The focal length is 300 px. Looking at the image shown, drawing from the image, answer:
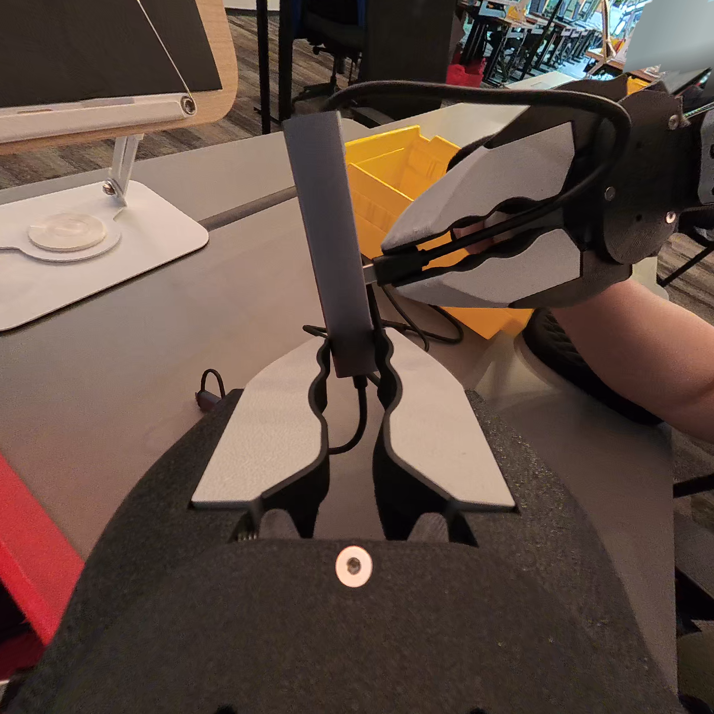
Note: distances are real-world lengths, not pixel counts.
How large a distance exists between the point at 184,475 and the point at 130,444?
0.658 feet

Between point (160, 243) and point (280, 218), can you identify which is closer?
point (160, 243)

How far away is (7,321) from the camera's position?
245mm

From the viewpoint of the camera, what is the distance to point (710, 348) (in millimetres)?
283

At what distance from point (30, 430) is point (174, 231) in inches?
9.59

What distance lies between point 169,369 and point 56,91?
0.639 feet

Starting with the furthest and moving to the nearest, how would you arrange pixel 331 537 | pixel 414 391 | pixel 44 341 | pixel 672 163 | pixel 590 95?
1. pixel 44 341
2. pixel 331 537
3. pixel 672 163
4. pixel 590 95
5. pixel 414 391

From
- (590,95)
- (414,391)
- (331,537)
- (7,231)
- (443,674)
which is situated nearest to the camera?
(443,674)

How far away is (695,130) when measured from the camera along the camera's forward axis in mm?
136

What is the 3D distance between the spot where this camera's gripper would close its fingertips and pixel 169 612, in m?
0.113

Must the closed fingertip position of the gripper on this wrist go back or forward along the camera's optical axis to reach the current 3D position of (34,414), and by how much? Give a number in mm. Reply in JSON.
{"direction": "forward", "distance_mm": 72}

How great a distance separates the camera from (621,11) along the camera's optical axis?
390.0 centimetres

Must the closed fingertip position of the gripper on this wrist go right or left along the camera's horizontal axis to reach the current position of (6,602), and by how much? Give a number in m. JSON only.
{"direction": "left", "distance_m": 0.178}

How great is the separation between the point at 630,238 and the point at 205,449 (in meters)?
0.201

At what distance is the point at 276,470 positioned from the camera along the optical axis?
0.226 ft

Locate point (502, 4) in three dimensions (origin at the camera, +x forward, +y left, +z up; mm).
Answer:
(3288, -1598, 3872)

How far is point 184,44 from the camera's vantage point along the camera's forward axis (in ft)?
0.780

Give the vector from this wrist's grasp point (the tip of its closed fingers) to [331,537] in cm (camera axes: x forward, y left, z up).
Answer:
(7.0, 1.7, -13.7)

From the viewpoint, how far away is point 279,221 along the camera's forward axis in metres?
0.413

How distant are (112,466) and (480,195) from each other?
0.277m

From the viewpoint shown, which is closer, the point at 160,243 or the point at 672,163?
the point at 672,163

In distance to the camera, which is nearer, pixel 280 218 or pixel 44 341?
pixel 44 341

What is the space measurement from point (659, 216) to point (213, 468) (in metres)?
0.217

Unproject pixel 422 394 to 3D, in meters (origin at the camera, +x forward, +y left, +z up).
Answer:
(0.092, -0.020, -0.012)

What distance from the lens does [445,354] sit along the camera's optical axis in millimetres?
340

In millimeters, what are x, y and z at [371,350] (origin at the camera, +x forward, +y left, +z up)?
(136, -6, 3)

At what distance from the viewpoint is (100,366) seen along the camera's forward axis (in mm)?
246
